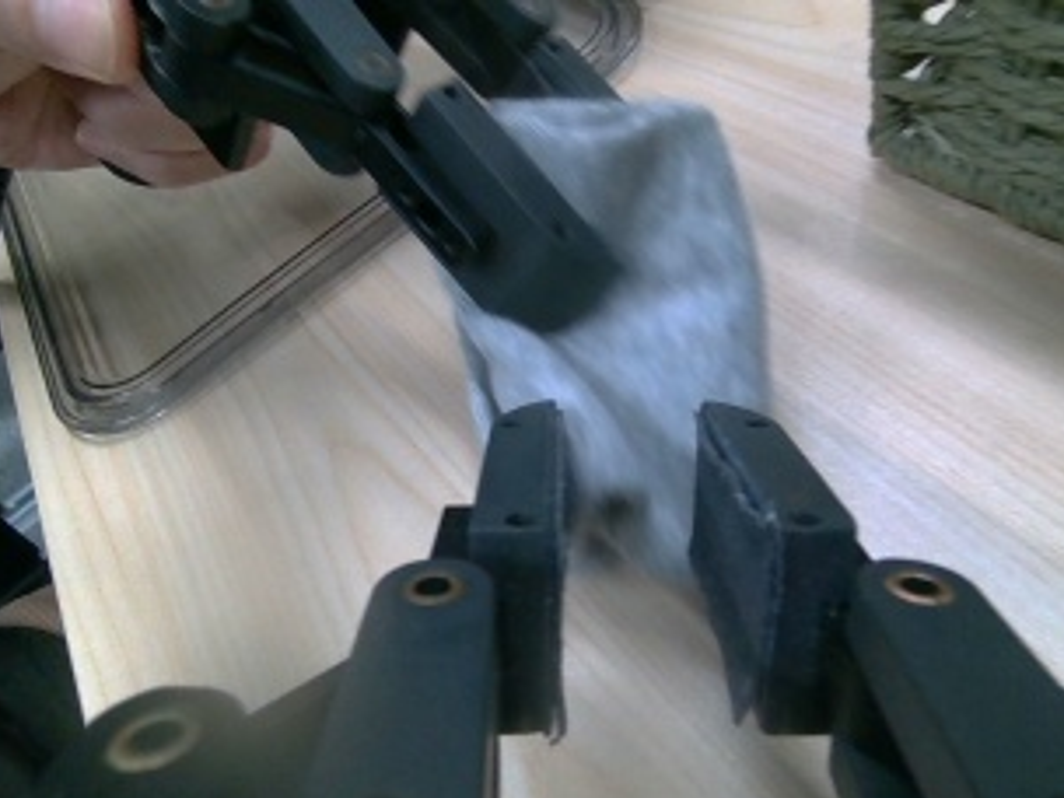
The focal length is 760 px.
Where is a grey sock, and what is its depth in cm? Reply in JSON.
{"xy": [663, 351], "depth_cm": 11.7}
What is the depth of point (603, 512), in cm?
11.5
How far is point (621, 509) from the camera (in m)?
0.110
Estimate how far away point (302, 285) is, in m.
0.203
